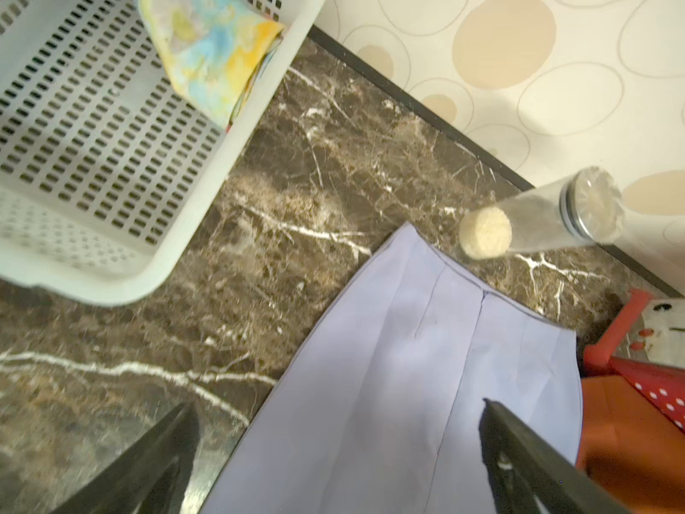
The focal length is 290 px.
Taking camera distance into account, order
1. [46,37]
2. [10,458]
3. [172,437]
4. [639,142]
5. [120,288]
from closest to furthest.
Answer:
[172,437], [120,288], [10,458], [46,37], [639,142]

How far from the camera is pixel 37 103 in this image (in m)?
0.258

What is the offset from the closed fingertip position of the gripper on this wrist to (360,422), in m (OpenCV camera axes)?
(0.022, 0.127, 0.233)

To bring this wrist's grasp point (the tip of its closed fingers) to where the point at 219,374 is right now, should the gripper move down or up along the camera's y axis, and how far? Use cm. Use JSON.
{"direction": "down", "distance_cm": 6.0}

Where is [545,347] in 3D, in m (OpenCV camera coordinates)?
(0.301, 0.126, 0.433)

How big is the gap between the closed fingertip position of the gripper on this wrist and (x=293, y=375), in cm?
23.1

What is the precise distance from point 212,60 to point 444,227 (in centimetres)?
32.1

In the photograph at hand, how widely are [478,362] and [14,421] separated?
0.481m

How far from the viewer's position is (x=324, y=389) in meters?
0.319

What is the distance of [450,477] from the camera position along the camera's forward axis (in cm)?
35.8

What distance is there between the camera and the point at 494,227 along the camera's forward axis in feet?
1.201

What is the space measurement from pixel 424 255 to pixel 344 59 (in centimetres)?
26.6

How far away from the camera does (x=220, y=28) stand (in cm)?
26.4

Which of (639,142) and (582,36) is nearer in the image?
(582,36)

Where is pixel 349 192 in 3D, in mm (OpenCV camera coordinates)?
(9, -74, 356)

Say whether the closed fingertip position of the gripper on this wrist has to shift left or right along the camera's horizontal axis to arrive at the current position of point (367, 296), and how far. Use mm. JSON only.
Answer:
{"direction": "right", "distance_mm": 31}

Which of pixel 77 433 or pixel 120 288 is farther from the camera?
pixel 77 433

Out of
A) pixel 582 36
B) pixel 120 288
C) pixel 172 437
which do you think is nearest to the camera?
pixel 172 437

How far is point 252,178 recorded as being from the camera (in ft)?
1.045

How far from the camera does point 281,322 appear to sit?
1.024ft

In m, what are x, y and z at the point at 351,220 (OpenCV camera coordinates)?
(0.011, -0.042, 0.353)

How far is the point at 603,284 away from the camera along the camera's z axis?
0.494 meters

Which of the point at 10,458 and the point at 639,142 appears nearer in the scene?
the point at 10,458

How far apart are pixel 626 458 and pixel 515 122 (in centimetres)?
44.5

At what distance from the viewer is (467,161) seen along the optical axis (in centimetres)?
42.5

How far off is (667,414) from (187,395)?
0.576m

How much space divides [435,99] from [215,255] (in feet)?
1.196
